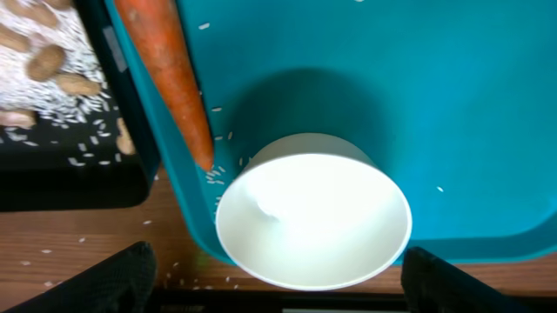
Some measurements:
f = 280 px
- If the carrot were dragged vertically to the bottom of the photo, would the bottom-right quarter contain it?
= no
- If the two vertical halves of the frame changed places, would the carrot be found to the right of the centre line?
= yes
